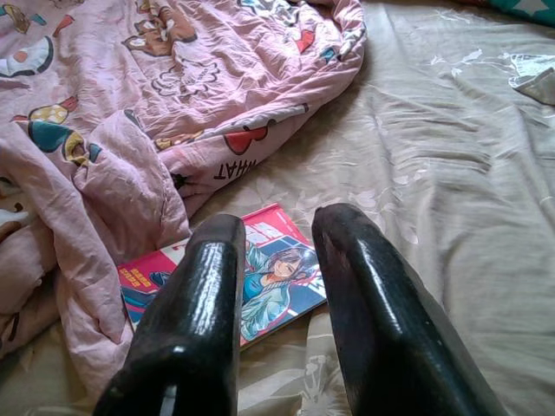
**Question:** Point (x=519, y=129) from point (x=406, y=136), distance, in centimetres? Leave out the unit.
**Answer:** 17.1

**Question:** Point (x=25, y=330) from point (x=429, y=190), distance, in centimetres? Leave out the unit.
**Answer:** 48.2

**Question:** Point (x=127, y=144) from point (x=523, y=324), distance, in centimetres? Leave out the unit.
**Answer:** 46.1

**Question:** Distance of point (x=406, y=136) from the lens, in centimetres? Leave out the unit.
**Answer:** 54.0

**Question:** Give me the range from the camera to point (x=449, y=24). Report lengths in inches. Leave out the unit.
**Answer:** 30.8

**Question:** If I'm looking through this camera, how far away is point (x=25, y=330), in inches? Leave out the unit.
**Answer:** 13.3

